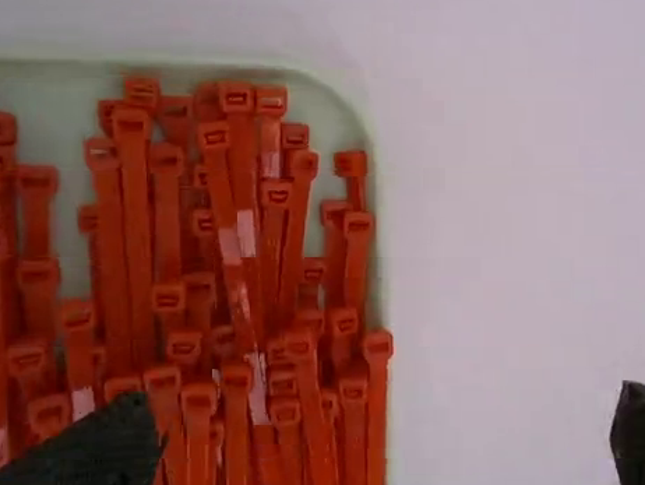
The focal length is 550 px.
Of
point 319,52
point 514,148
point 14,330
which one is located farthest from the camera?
point 514,148

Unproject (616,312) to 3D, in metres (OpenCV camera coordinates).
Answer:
(0.122, 0.029, 0.215)

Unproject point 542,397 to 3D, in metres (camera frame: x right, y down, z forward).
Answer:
(0.087, 0.061, 0.209)

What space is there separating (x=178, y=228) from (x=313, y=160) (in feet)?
0.146

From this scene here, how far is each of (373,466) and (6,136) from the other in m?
0.143

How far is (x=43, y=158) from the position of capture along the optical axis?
15.5cm

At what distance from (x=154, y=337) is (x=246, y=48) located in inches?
3.53

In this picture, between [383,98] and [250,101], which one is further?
[383,98]

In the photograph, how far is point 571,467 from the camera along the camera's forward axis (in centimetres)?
21.6

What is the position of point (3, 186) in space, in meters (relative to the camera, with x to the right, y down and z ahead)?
(-0.082, -0.015, 0.149)

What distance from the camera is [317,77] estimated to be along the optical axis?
0.552 ft

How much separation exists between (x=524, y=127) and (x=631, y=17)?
7.0cm

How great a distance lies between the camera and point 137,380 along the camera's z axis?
6.11 inches

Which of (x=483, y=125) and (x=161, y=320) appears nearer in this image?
(x=161, y=320)

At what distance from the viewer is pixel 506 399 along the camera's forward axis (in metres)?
0.205

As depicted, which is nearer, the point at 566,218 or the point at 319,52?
the point at 319,52

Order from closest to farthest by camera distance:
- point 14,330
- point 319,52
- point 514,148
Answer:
point 14,330
point 319,52
point 514,148

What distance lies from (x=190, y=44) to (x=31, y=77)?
0.140ft

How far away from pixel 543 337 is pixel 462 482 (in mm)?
63

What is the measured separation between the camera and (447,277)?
7.64 inches

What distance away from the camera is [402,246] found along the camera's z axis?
0.188m

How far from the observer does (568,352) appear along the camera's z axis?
0.691ft

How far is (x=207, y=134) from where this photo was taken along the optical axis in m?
0.155
